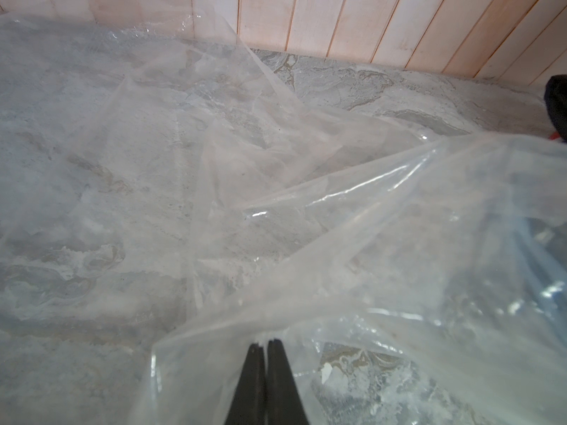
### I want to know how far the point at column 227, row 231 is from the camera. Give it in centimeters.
Roughly 20.0 cm from the viewpoint.

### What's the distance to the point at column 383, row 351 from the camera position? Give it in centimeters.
About 18.1 cm.

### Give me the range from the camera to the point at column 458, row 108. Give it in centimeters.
35.8 cm or so.

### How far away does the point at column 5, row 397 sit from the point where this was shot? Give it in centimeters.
I'd say 12.5 cm.

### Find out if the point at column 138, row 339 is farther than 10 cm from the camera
Yes

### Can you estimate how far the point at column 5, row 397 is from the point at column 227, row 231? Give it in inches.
They're about 6.4 in apart.

